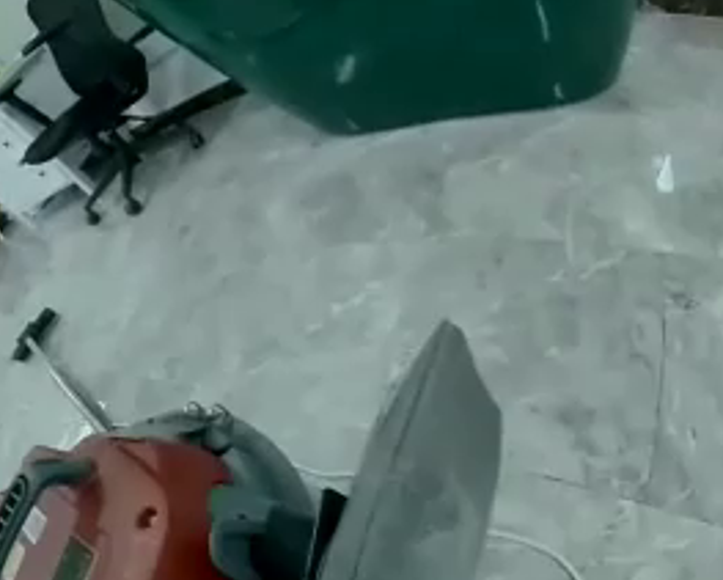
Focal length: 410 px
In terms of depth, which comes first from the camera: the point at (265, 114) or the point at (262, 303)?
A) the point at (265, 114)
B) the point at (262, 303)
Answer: B
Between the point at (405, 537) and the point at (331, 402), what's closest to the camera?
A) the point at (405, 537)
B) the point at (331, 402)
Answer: A
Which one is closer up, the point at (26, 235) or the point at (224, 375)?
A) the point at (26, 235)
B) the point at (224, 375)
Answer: B
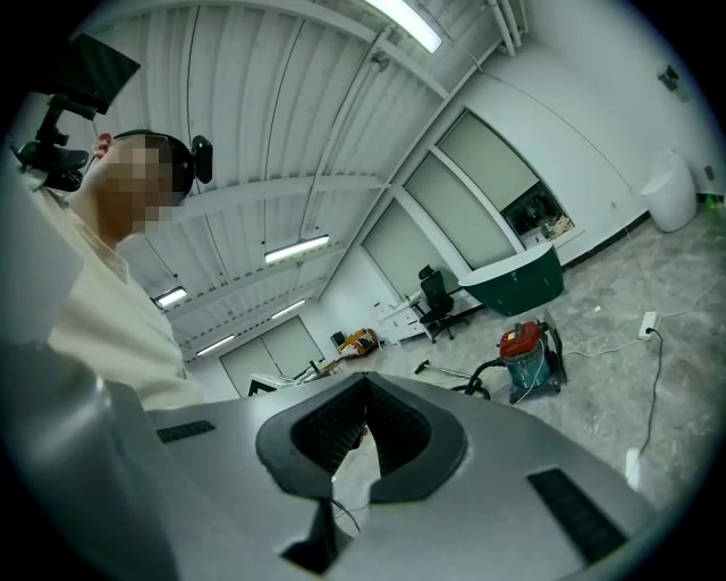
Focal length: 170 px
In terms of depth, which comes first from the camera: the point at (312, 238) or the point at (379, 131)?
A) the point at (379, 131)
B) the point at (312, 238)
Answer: A
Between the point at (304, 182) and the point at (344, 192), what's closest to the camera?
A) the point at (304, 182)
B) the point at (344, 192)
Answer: A
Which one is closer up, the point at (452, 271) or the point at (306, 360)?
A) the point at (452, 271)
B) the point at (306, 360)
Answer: A
